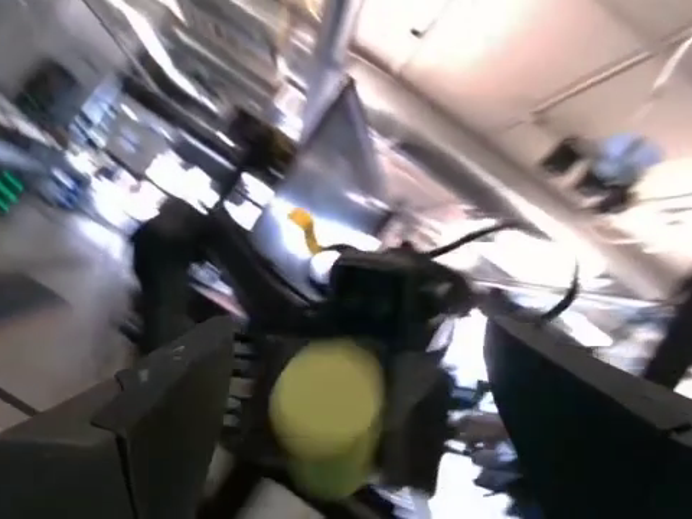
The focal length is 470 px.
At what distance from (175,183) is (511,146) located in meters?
3.132

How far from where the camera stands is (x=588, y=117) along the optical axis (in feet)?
10.704

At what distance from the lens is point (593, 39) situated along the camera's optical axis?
2.711 metres

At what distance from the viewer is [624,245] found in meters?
4.083

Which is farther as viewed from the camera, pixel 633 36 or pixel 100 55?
pixel 100 55

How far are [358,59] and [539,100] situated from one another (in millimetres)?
1459

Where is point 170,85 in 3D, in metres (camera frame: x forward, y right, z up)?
(4.488, -1.727, 1.709)

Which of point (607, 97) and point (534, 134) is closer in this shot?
point (607, 97)

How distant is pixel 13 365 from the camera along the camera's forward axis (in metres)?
2.189

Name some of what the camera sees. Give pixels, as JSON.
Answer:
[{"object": "cylinder", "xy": [323, 404]}]

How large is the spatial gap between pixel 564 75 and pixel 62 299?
3.697 m

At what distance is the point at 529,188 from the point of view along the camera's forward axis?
158.56 inches

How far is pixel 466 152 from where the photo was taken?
398.5 cm

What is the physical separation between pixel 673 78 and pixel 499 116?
1.233 metres

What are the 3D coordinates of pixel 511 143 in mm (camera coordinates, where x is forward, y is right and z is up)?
(3944, 1349, 954)

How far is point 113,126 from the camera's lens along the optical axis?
173.27 inches

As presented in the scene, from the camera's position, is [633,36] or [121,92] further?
[121,92]

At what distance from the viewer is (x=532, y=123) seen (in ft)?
11.858
